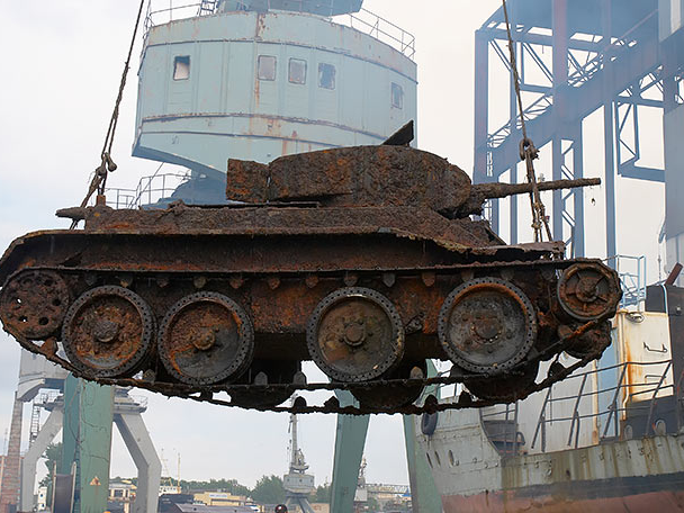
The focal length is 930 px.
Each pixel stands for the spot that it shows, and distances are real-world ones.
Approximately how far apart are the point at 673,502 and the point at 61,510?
2119 cm

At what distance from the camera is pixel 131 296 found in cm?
985

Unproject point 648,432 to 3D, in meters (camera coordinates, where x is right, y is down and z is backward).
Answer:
(6.76, 3.88, -20.60)

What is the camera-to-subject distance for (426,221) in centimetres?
996

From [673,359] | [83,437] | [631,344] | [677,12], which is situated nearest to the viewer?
[673,359]

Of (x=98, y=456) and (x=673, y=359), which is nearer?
(x=673, y=359)

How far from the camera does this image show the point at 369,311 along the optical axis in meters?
9.61

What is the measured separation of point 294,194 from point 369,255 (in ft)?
4.75

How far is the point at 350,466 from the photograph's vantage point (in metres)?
30.7

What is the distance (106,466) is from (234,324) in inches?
915

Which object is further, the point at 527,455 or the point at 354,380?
the point at 527,455

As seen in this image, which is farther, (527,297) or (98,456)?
(98,456)

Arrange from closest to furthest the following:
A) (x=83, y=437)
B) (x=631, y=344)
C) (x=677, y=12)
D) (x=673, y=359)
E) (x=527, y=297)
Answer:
(x=527, y=297) → (x=673, y=359) → (x=631, y=344) → (x=83, y=437) → (x=677, y=12)

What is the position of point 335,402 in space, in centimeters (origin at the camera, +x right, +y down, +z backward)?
(-7, 165, -1048)

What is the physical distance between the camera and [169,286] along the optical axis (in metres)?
10.1

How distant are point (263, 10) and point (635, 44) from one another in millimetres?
16565

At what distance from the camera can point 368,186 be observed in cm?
1059

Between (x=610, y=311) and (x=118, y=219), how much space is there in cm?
525

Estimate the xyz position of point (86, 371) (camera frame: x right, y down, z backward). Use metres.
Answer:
(-2.71, 1.22, -9.78)

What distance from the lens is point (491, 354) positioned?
9.34m

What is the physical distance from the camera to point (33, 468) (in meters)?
50.3

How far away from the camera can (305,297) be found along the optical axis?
9.91m

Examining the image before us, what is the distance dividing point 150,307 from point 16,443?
5507cm
